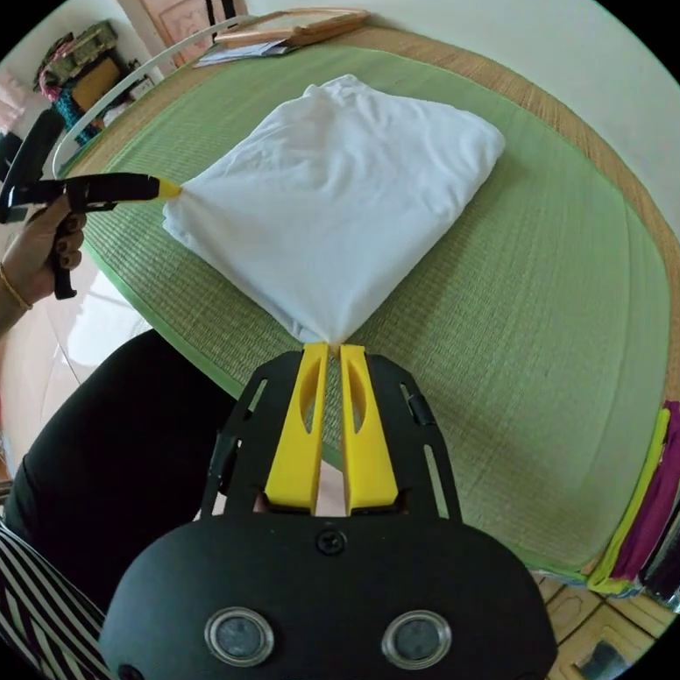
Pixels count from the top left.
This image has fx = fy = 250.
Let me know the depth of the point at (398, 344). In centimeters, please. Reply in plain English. The camera sees the point at (398, 344) at a depth of 26.1 cm.
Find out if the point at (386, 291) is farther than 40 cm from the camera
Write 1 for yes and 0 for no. 0
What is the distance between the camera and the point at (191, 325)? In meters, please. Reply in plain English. The point at (191, 325) sits 0.271 m from the camera.
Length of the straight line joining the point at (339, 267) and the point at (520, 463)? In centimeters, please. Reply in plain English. Going straight from the point at (339, 267) to the point at (520, 463) covers 32.2 cm.
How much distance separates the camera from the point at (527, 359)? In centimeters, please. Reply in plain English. In this image, the depth of the point at (527, 359) is roughly 25.5 cm.
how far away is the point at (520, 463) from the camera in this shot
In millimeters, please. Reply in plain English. The point at (520, 463) appears at a camera distance of 234 mm.
